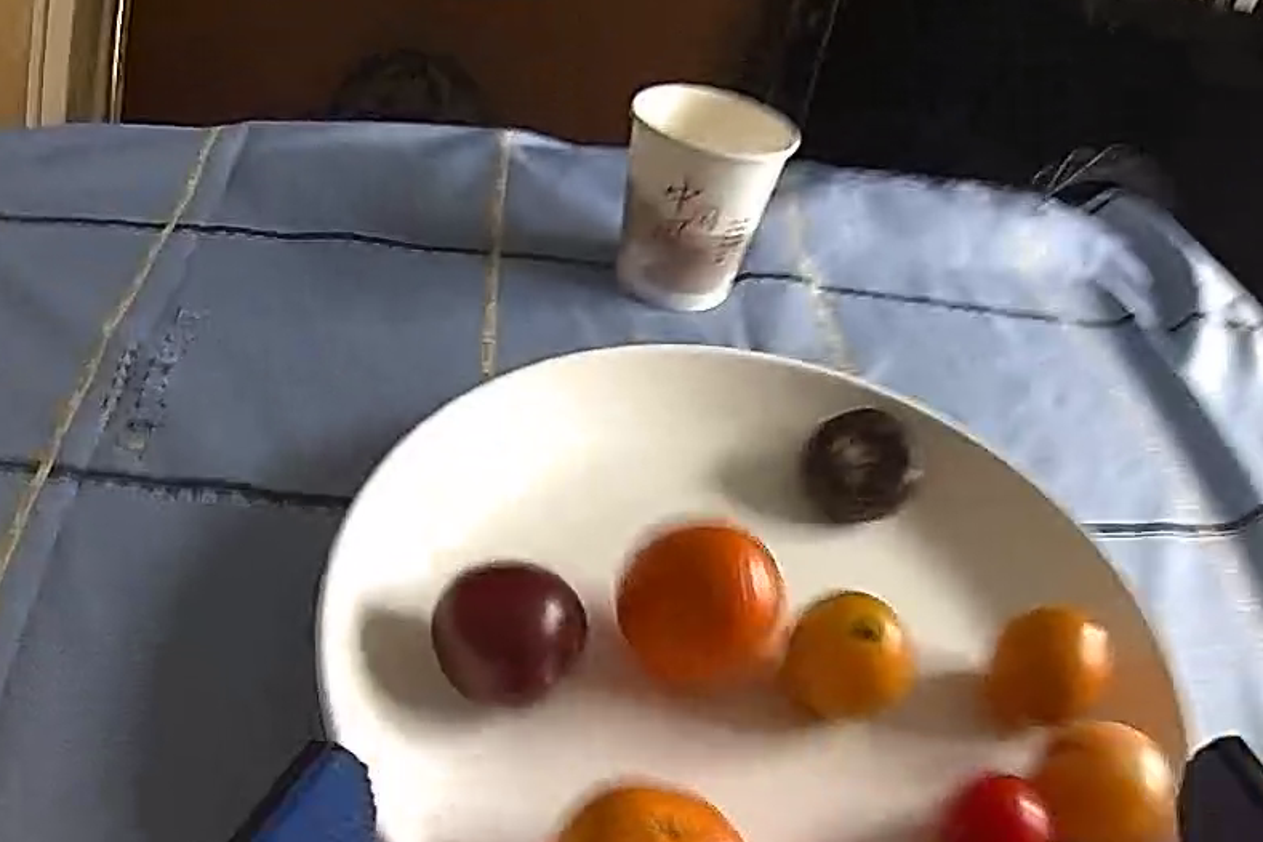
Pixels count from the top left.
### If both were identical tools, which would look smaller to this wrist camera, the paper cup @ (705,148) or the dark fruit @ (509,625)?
The paper cup

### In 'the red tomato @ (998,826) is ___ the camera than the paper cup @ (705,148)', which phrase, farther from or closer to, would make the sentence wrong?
Farther from

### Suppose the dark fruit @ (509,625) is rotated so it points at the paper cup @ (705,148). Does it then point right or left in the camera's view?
Right

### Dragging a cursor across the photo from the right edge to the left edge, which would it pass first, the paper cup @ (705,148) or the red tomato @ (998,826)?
The red tomato

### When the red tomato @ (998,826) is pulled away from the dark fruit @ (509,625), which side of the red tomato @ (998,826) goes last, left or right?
Left

